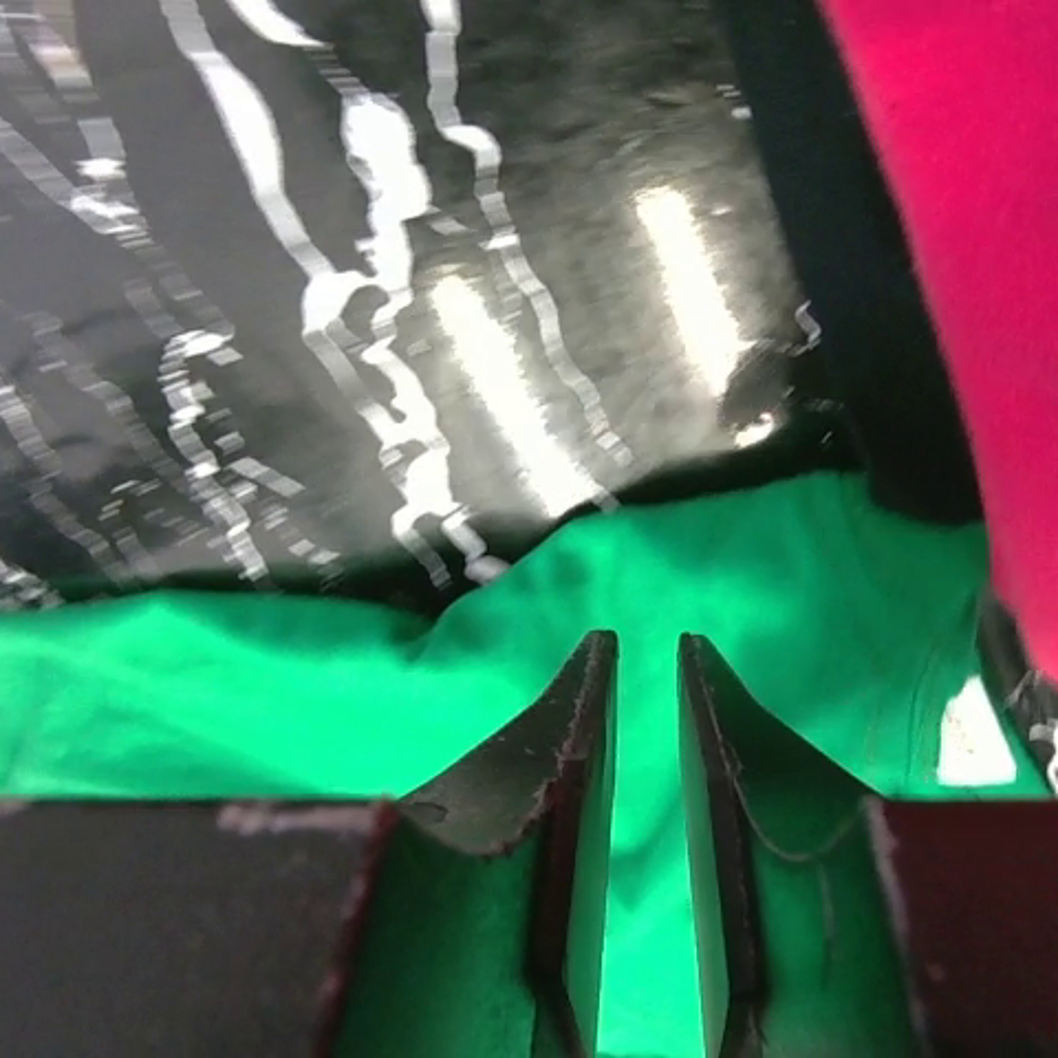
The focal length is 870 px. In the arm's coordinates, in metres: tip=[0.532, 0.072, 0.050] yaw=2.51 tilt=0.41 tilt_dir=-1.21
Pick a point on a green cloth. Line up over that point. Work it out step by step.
Green cloth: pixel (838, 605)
Going straight down, the gripper lands at: (698, 548)
Error right in the image: about 0.030 m
Error up in the image: about -0.003 m
Image right, in the arm's axes = (cos(yaw), sin(yaw)) = (cos(2.51), sin(2.51)) = (-0.807, 0.590)
Image up, in the arm's axes = (-sin(yaw), cos(yaw)) = (-0.590, -0.807)
Move = error right * image right + error up * image up = 0.030 * (-0.807, 0.590) + (-0.003) * (-0.590, -0.807) = (-0.022, 0.020) m
Target = tip + move = (0.532, 0.072) + (-0.022, 0.020) = (0.510, 0.092) m
Distance to move = sqrt((-0.022)^2 + 0.020^2) = 0.030 m
Already lined up (within 0.02 m)? 0.030 >= 0.02, so no
